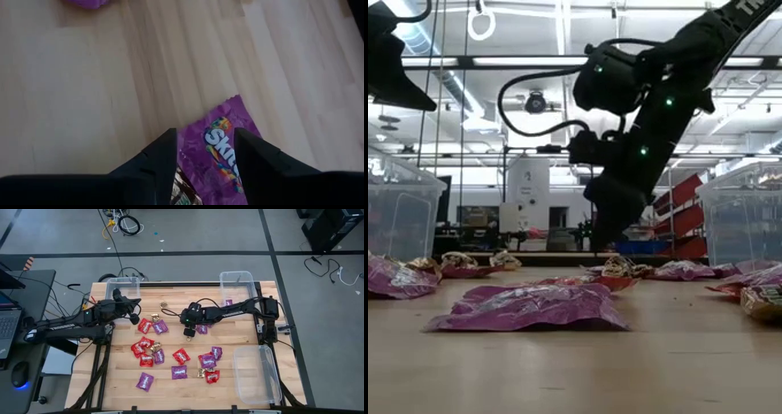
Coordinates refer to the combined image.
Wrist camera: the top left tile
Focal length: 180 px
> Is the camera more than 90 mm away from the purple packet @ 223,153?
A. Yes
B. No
A
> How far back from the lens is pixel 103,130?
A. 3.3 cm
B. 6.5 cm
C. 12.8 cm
C
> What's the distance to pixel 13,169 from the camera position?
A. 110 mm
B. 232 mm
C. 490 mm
A
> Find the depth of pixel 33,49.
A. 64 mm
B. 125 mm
B
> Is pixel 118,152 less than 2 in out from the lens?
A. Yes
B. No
B
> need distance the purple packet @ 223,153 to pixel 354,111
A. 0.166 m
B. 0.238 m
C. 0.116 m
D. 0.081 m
A
